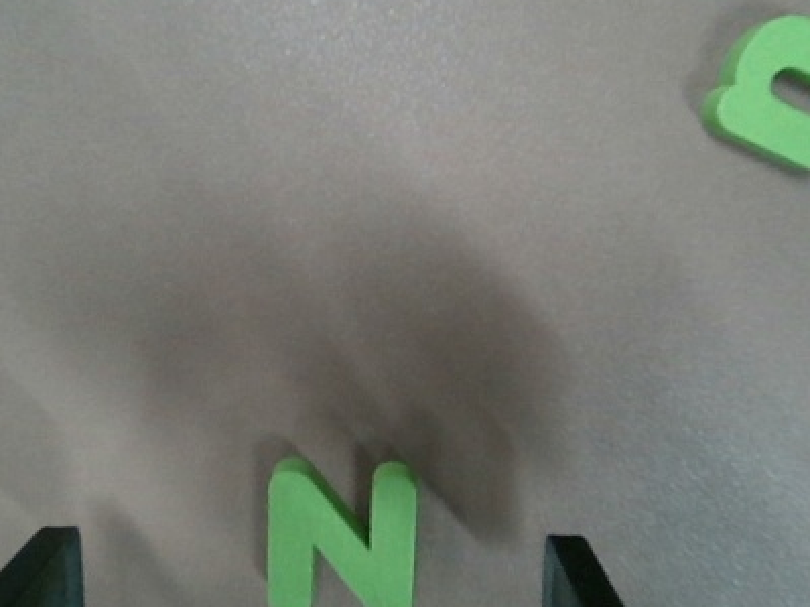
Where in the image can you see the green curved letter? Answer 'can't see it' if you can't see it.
(758, 68)
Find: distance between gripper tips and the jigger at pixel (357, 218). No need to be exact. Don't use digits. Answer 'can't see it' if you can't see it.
can't see it
